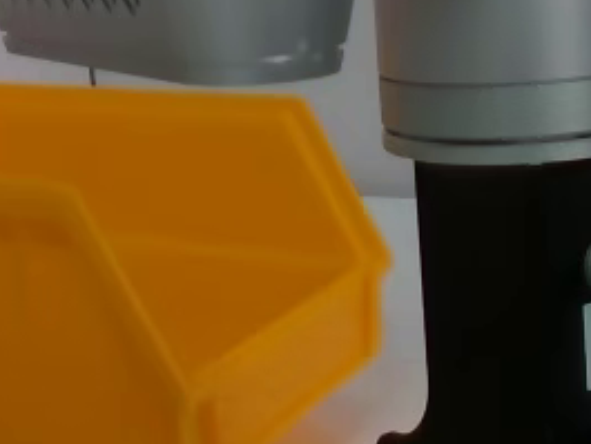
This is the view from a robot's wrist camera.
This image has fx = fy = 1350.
Point 551,402 is how far from the camera? Tell me briefly.
The range from the camera to point 551,402 is 24.7 centimeters.
what depth is point 239,378 at
Tell me briefly.
The estimated depth of point 239,378 from the camera is 42.5 centimeters.
Quick check: how far is point 551,402 from point 30,199? Tell me briefly.
As the crow flies, point 551,402 to point 30,199 is 21.1 centimeters.
